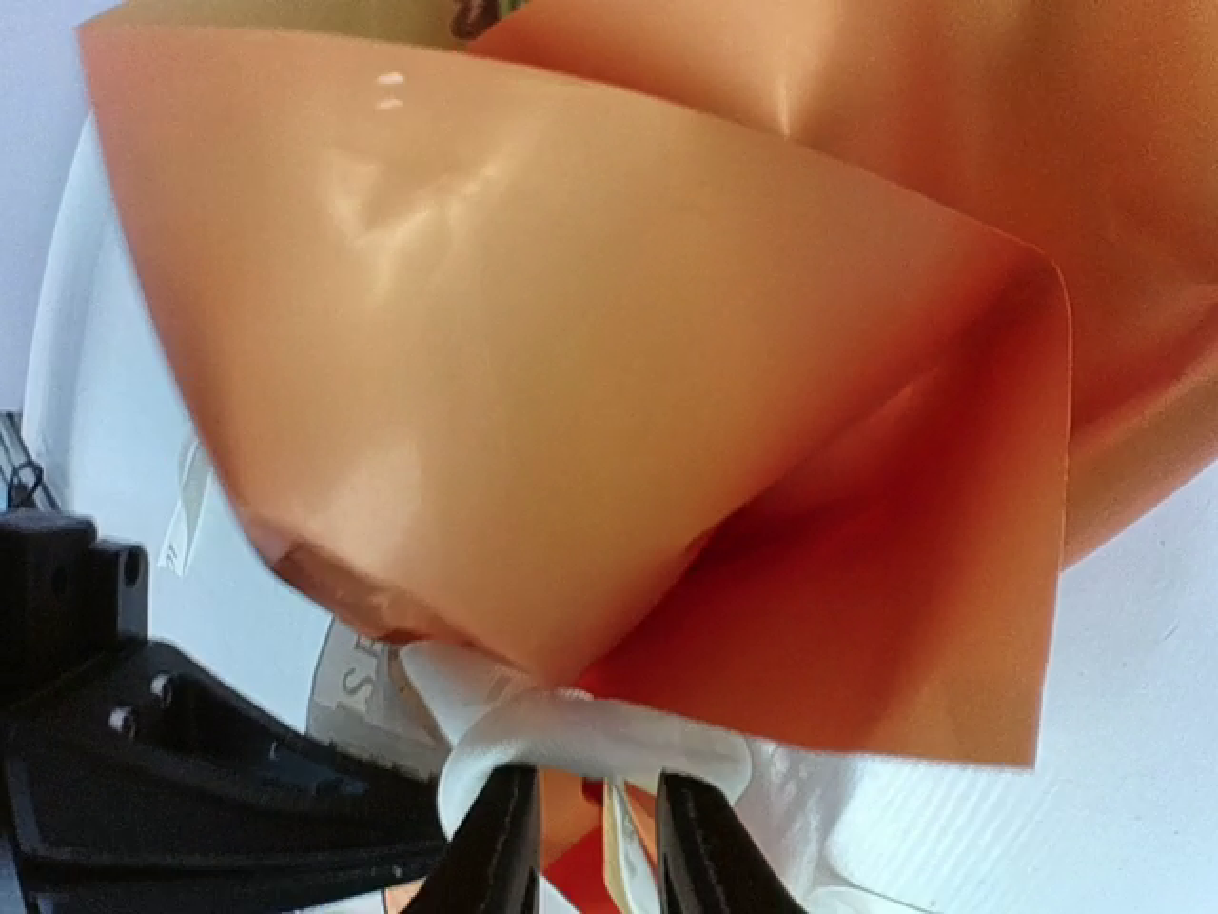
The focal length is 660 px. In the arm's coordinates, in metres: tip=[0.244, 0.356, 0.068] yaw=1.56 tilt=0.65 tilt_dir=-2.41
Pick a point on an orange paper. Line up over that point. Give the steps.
Orange paper: at (459, 408)
Spot straight below the gripper: (735, 661)
Gap right in the picture ~ 0.004 m
Gap up in the picture ~ 0.056 m
Picture right, in the arm's axes = (cos(yaw), sin(yaw)) = (cos(1.56), sin(1.56)) = (0.011, 1.000)
Picture up, in the arm's axes = (-sin(yaw), cos(yaw)) = (-1.000, 0.011)
Move = gap right * picture right + gap up * picture up = 0.004 * (0.011, 1.000) + 0.056 * (-1.000, 0.011) = (-0.056, 0.005) m
Goal = tip + move = (0.244, 0.356) + (-0.056, 0.005) = (0.188, 0.361) m
Distance to move = sqrt((-0.056)**2 + 0.005**2) = 0.056 m
Lined up to begin with (within 0.02 m)? 0.056 >= 0.02, so no
